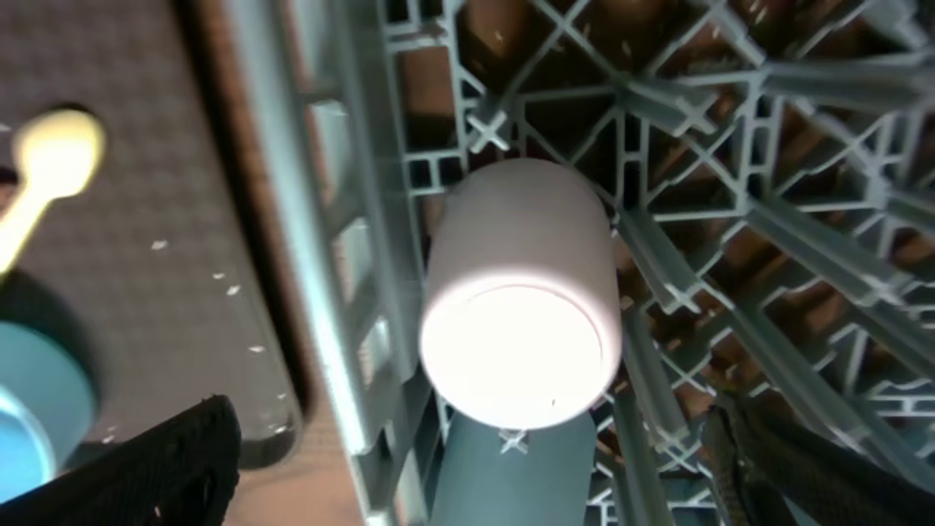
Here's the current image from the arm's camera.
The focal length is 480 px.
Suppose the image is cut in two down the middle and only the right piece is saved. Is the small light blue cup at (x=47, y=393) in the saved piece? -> No.
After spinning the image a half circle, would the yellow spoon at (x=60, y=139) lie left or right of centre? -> Right.
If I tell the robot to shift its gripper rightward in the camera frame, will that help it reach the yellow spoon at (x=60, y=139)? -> No.
